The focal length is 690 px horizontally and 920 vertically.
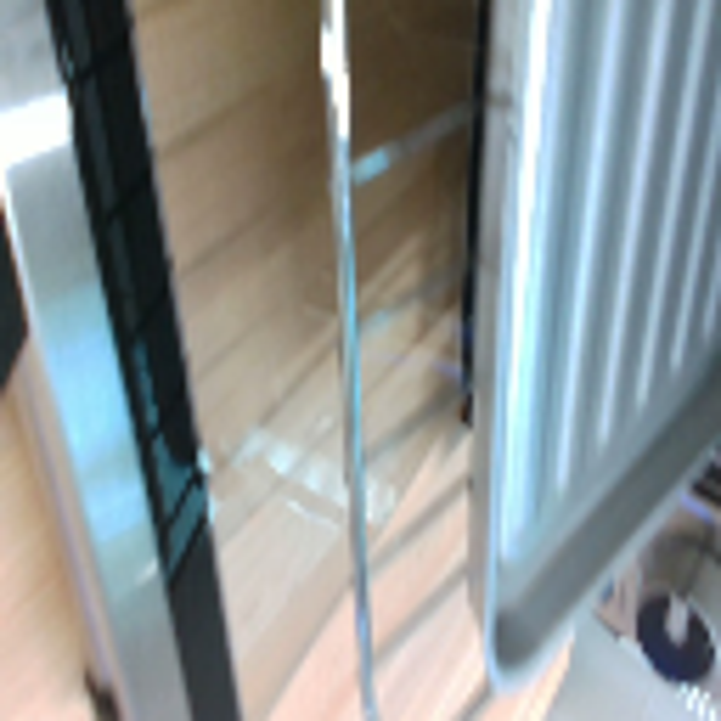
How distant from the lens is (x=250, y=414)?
0.220m

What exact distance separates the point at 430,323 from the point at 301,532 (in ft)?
0.284

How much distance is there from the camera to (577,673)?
2.399 feet

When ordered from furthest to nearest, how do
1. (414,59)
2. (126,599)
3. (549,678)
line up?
1. (549,678)
2. (414,59)
3. (126,599)

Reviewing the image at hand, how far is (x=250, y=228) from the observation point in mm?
201

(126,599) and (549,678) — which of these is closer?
(126,599)

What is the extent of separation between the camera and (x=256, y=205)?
0.201 metres

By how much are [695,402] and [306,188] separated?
0.160 m

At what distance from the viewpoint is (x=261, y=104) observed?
0.638ft

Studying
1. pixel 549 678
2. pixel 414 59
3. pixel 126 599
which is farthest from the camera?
pixel 549 678

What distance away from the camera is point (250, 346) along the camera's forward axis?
0.212 m

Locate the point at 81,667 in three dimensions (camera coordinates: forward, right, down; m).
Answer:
(0.197, -0.079, 0.065)

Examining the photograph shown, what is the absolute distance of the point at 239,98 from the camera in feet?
0.617

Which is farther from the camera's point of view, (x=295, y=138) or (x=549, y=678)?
(x=549, y=678)

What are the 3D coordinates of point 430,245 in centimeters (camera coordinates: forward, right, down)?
(27.7, 2.8, -3.4)

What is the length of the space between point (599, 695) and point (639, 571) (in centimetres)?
50.1

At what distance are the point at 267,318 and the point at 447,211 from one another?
0.097 meters

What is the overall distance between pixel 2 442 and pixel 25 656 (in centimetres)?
4.9

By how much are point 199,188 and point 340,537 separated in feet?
0.440

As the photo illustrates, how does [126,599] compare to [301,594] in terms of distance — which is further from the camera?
[301,594]

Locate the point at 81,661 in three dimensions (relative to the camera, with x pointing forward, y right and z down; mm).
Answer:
(197, -78, 64)

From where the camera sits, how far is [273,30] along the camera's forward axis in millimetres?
192

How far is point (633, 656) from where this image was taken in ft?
2.414
